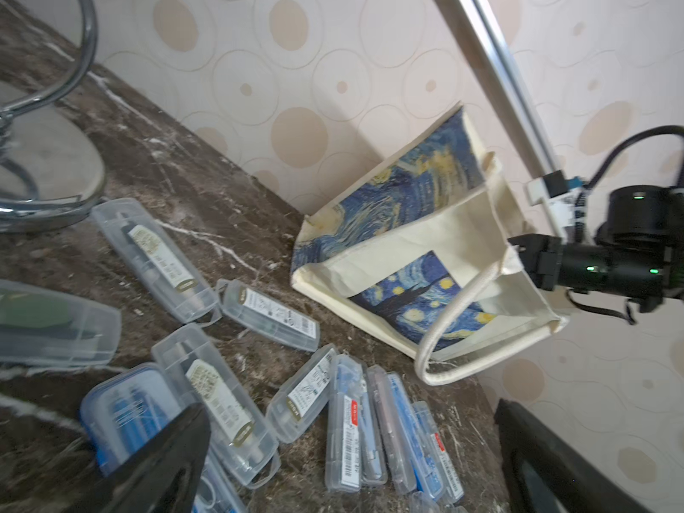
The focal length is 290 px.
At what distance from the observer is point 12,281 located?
190 mm

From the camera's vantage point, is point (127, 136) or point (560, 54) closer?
point (127, 136)

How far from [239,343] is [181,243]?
123mm

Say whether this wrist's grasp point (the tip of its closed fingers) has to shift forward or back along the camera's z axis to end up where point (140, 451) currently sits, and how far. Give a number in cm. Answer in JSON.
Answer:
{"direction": "back", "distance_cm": 2.1}

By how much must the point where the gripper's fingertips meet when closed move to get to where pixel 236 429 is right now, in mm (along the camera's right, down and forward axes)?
(-87, 79, 137)

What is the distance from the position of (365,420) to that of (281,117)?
0.463 metres

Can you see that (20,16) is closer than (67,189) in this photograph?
No

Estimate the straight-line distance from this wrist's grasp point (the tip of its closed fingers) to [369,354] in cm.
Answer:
38.6

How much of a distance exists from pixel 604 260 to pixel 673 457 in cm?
53.6

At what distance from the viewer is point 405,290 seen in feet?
1.261

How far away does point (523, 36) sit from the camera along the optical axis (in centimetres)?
46.5

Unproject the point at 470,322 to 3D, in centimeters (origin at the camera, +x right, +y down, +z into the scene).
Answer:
(20.6, 9.9, 45.1)

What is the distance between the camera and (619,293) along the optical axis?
0.340m

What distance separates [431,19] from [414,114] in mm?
132

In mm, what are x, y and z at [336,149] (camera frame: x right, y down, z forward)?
(-10, -193, 553)

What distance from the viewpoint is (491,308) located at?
16.12 inches

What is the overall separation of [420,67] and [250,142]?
319 millimetres

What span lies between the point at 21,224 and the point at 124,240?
2.39 inches

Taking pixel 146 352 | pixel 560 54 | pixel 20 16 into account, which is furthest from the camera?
pixel 560 54

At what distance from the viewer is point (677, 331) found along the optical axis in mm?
609

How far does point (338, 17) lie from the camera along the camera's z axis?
426 mm

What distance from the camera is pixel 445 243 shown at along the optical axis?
1.068 feet

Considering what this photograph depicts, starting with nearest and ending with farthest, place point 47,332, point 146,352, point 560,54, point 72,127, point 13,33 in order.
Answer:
1. point 47,332
2. point 146,352
3. point 72,127
4. point 13,33
5. point 560,54

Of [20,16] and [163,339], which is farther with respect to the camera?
[20,16]

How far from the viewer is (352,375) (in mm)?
352

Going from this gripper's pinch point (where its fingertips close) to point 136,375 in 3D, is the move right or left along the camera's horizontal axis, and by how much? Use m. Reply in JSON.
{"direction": "left", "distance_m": 0.150}

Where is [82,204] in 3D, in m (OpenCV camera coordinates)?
(-0.220, -0.042, 0.252)
